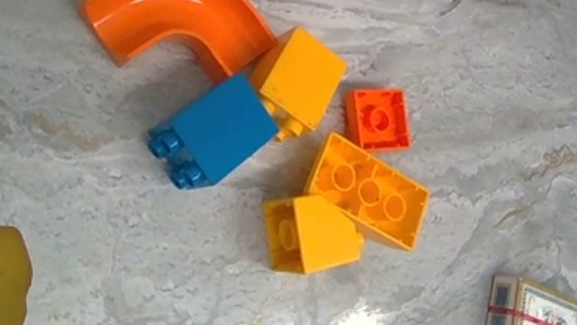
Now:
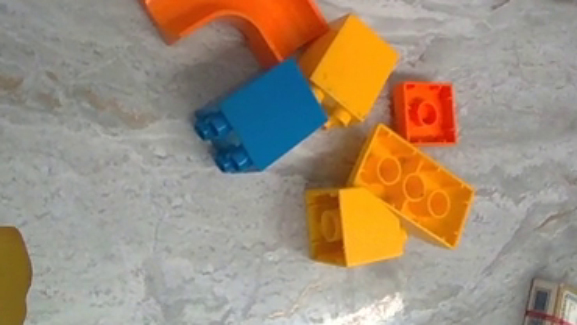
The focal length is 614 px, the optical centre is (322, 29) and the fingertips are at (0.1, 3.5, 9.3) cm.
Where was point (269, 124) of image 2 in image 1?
[221, 138]
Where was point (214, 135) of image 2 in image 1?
[167, 152]
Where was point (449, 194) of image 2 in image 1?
[405, 197]
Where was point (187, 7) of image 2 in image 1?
[136, 28]
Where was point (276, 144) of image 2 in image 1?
[229, 157]
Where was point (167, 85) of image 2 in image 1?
[119, 106]
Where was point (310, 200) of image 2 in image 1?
[267, 211]
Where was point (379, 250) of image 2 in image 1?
[337, 256]
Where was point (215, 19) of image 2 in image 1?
[165, 39]
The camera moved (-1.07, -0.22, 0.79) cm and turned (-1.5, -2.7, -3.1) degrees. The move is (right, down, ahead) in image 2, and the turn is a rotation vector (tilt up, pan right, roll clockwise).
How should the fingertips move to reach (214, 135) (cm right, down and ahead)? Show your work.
Match in image 1: (167, 152)
Lens distortion: small
Without the rotation = (167, 152) rotated by (1.5, 2.7, 3.1) degrees = (192, 126)
Shift in x = 192 − 214 = -22 px
Pixels from centre = 192 − 322 = -130 px
Depth = (focal length × move right − pixels from centre × move ahead) ÷ shift = (614 × (-1.07) − (-130) × 0.79) ÷ (-22) = (-656.98 − (-102.7)) ÷ (-22) = -554.28 ÷ (-22) = 25.2 cm
Right of the camera = (x − centre x) × depth ÷ focal length = (214 − 322) × 25.2 ÷ 614 = -4.4 cm
Down from the camera = (y − centre y) × depth ÷ focal length = (135 − 29) × 25.2 ÷ 614 = 4.4 cm
Offset = (right, down, depth) − fingertips = (-4.4, 4.4, 25.2) − (0.1, 3.5, 9.3) = (-4.5, 0.9, 15.9) cm
Is that point where the fingertips would close? no
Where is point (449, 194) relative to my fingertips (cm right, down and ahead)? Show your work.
Match in image 1: (405, 197)
Lens distortion: small
Without the rotation = (405, 197) rotated by (1.5, 2.7, 3.1) degrees = (425, 186)
Shift in x = 425 − 449 = -24 px
Pixels from centre = 425 − 322 = 103 px
Depth = (focal length × move right − pixels from centre × move ahead) ÷ shift = (614 × (-1.07) − 103 × 0.79) ÷ (-24) = (-656.98 − 81.37) ÷ (-24) = -738.35 ÷ (-24) = 30.8 cm
Right of the camera = (x − centre x) × depth ÷ focal length = (449 − 322) × 30.8 ÷ 614 = 6.4 cm
Down from the camera = (y − centre y) × depth ÷ focal length = (194 − 29) × 30.8 ÷ 614 = 8.3 cm
Offset = (right, down, depth) − fingertips = (6.4, 8.3, 30.8) − (0.1, 3.5, 9.3) = (6.3, 4.8, 21.5) cm
Is that point where the fingertips would close? no
